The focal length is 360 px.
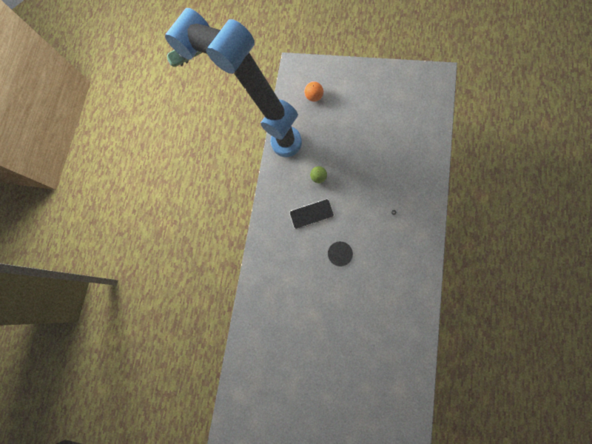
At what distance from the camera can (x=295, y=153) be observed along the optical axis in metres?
1.406

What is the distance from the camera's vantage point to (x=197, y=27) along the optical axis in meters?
1.000

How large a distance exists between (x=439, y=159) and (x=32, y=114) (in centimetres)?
211.7

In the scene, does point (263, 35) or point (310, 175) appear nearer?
point (310, 175)

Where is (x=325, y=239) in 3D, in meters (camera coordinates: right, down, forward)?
(0.109, 0.063, 1.320)

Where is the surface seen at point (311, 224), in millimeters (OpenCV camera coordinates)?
(59, 10, 1336)

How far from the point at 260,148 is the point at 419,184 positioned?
1.077 m

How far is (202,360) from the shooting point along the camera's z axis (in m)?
1.877

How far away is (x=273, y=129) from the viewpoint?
122.2 cm

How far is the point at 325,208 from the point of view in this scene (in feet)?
4.393

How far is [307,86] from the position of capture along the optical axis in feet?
4.617

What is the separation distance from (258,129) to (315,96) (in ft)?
2.662

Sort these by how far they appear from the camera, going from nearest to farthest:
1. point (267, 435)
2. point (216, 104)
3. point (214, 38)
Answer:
point (214, 38) → point (267, 435) → point (216, 104)

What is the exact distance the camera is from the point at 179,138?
2.206m

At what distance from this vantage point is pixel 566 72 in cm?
202.3

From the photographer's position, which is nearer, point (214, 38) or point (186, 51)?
point (214, 38)

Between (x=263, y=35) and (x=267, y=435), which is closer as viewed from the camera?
(x=267, y=435)

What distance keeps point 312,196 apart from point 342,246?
8.72 inches

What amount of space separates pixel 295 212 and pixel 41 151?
5.487ft

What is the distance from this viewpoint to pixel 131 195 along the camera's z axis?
2.150 metres

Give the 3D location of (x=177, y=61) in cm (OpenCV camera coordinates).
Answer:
(-38.7, -52.5, 117.9)

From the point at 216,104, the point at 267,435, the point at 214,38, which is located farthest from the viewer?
the point at 216,104

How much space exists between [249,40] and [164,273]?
56.41 inches
